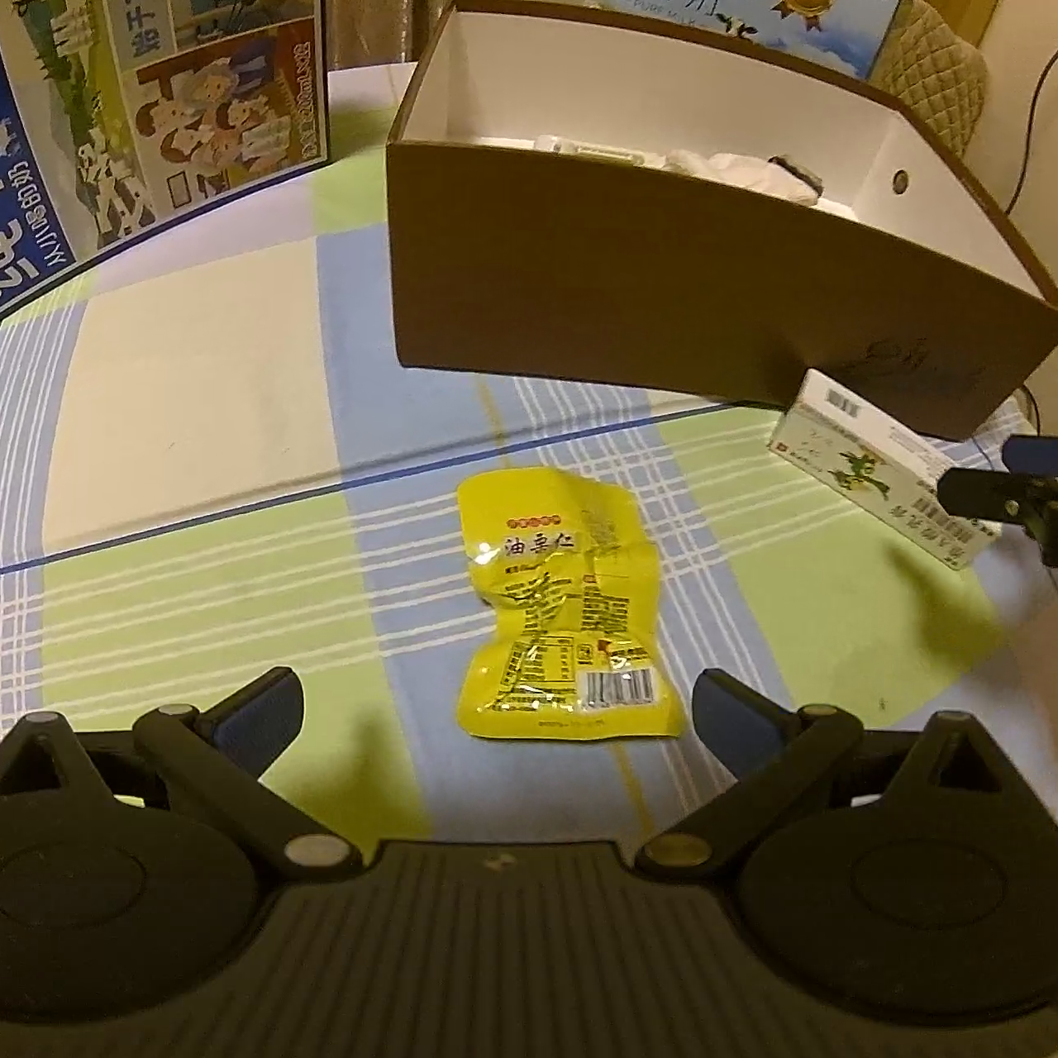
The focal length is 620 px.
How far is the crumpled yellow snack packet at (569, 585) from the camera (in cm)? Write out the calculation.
True size ~ 10.2 cm
Edges: (569, 472), (569, 741)
Size in pixels = 741 - 472 = 269 px
Depth = focal length * true size / size in pixels = 620 * 10.2 / 269 = 23.5 cm
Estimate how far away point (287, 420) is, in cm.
26.3
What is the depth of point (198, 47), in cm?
23.3
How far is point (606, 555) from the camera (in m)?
0.233
